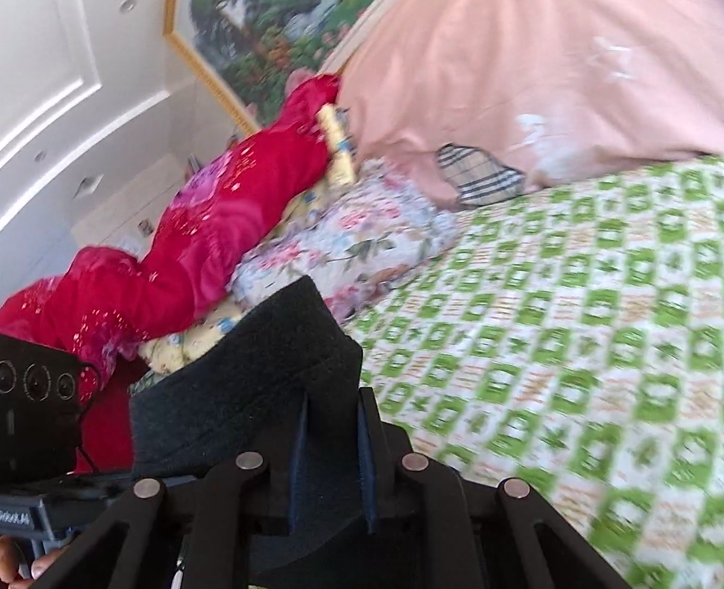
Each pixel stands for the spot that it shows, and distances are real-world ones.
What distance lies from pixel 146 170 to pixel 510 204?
3.13 m

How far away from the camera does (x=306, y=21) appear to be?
747mm

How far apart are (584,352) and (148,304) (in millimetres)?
608

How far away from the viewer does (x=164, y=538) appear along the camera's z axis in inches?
1.97

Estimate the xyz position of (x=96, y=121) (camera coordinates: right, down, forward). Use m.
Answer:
(-1.646, -1.144, 1.430)

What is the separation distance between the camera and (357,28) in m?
0.68

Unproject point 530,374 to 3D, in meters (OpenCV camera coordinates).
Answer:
(0.160, 0.073, 0.283)

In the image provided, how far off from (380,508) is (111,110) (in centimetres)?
245.2

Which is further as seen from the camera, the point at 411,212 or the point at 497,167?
the point at 411,212

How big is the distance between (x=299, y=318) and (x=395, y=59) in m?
0.56

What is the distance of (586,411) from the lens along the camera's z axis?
0.699ft

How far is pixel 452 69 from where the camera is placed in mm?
411

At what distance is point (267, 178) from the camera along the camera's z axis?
0.60 metres

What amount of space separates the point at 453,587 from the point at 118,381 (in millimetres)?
820

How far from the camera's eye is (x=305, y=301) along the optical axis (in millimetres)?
116

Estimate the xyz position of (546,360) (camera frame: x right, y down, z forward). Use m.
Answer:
(0.177, 0.059, 0.280)

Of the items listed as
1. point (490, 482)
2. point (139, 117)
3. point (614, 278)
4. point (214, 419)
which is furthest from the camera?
point (139, 117)

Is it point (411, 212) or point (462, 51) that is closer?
point (462, 51)

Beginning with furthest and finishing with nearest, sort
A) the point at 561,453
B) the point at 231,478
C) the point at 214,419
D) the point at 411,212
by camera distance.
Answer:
1. the point at 411,212
2. the point at 561,453
3. the point at 214,419
4. the point at 231,478

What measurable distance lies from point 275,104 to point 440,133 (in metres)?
0.92

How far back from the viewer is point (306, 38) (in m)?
0.81

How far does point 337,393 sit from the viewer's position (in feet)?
0.38

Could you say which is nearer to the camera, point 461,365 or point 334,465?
point 334,465
